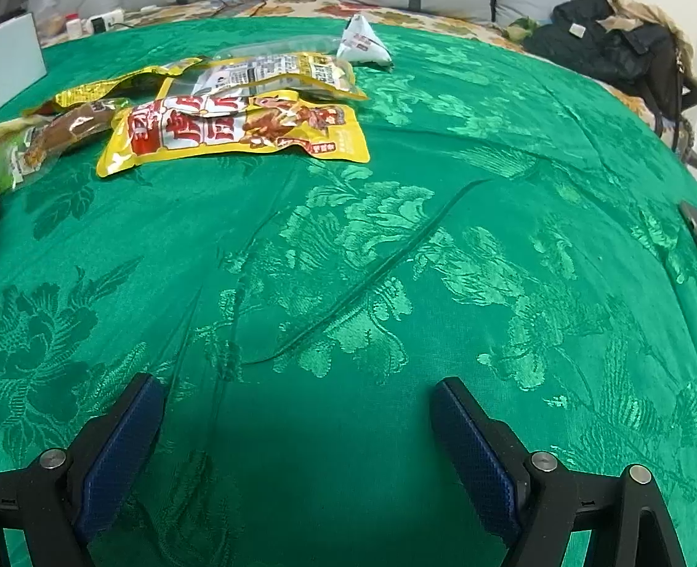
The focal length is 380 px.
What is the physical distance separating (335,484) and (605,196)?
0.832ft

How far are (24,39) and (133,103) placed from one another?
28.1cm

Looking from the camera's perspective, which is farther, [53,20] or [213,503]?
[53,20]

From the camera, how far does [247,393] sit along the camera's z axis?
116 millimetres

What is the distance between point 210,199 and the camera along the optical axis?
0.175m

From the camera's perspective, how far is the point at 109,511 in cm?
5.9

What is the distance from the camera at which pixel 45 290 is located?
0.129m

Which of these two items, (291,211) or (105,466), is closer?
(105,466)

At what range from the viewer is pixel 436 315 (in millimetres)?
144

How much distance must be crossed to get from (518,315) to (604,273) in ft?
0.240

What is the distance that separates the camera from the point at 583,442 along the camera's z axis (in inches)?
4.45

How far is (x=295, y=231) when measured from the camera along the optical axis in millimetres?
165

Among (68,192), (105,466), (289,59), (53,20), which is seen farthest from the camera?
(53,20)

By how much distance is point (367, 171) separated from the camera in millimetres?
200

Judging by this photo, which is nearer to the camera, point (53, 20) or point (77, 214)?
point (77, 214)

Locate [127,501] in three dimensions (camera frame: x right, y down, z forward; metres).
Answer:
(-0.063, 0.066, 0.086)

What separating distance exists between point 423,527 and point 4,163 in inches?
12.21

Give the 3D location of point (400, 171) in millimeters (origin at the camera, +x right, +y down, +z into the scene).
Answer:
(30, -61, 203)

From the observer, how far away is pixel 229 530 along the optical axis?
0.087 m

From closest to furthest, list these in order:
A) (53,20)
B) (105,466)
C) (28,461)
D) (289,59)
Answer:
(105,466), (28,461), (289,59), (53,20)

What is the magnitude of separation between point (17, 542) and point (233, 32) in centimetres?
53.6

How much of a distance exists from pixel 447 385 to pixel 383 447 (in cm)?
2.7

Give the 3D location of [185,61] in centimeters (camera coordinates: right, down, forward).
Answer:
(-13.0, -18.7, 25.6)
